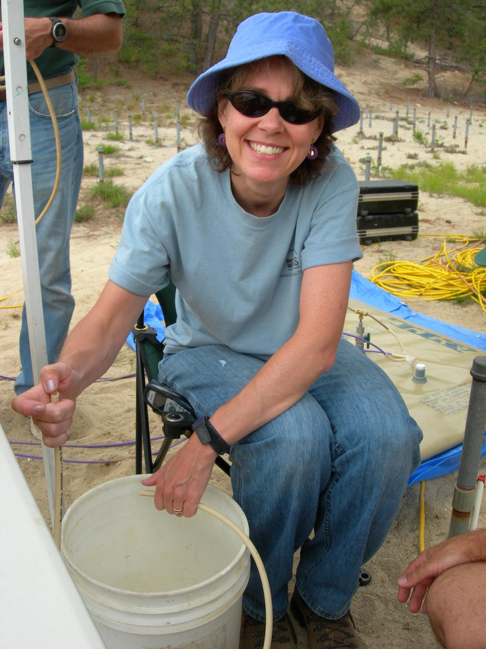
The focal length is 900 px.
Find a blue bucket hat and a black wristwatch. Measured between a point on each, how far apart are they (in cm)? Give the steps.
Blue bucket hat: at (288, 45), depth ≈ 147.8 cm
Black wristwatch: at (210, 435), depth ≈ 148.7 cm
Offset across the image ≈ 65.7 cm
Depth offset = 148.7 - 147.8 = 0.9 cm
Distance = √(offset across the image² + depth offset²) = √(65.7² + 0.9²) = 65.7 cm
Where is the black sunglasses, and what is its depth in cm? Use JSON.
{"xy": [266, 104], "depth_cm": 152.6}
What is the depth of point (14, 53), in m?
1.272
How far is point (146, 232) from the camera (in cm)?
159.7
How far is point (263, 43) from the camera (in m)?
1.490
